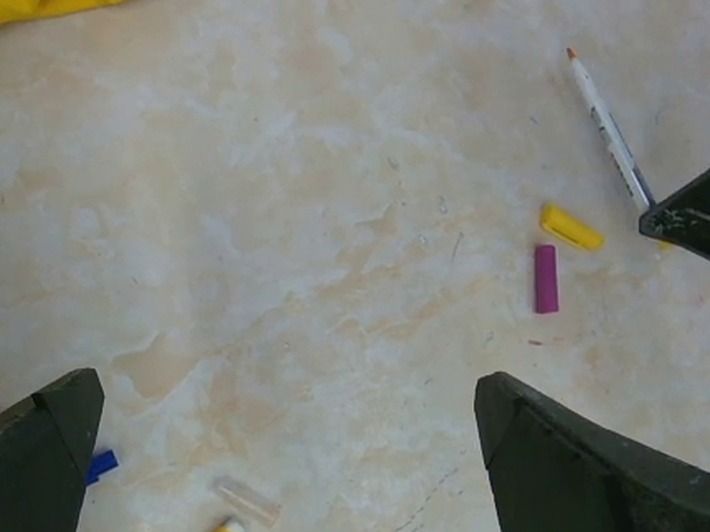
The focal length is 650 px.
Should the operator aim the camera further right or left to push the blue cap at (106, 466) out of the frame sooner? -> Right
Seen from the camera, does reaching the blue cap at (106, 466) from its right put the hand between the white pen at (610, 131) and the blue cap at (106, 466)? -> Yes
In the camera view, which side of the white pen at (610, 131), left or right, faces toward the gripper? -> Left
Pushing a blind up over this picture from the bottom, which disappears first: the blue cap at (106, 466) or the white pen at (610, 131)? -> The blue cap
